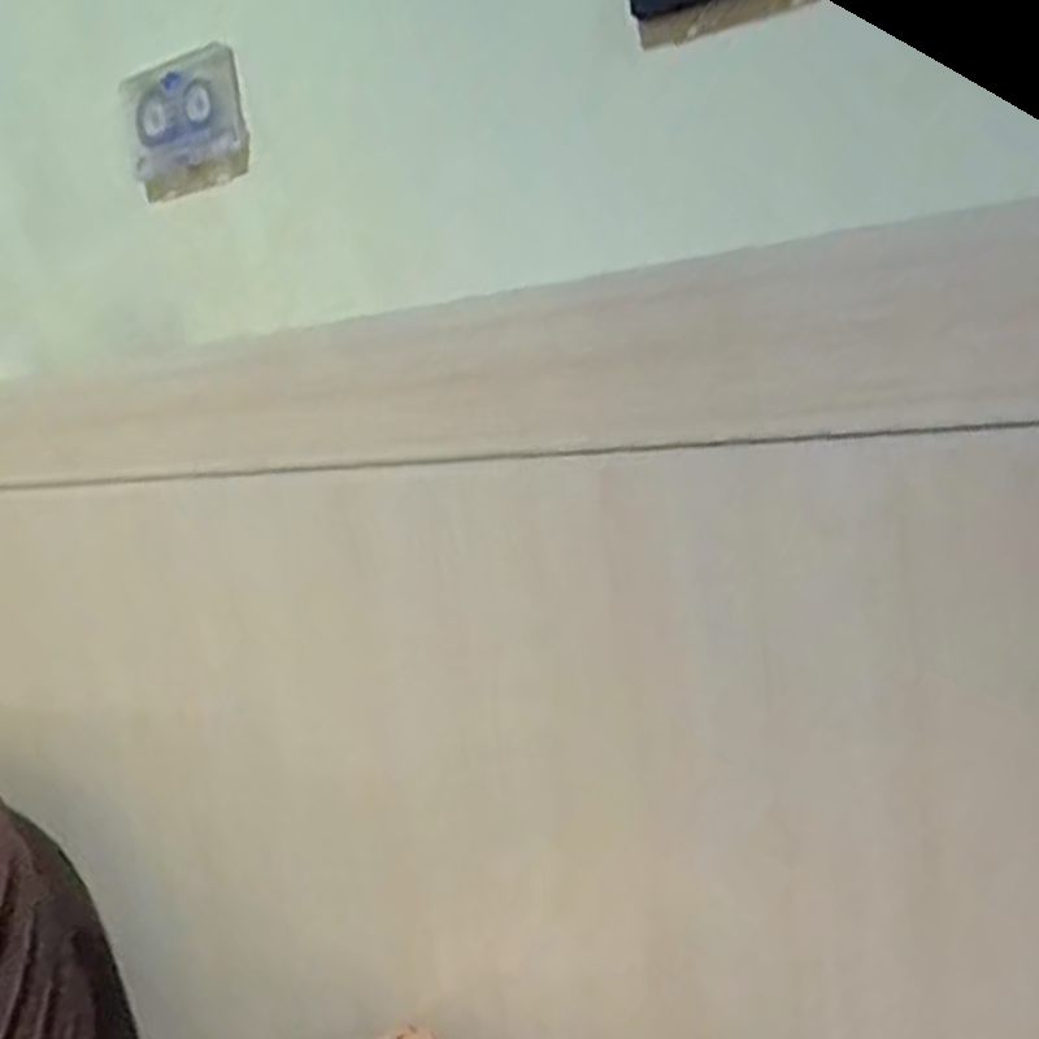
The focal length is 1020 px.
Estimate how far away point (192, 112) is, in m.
0.651
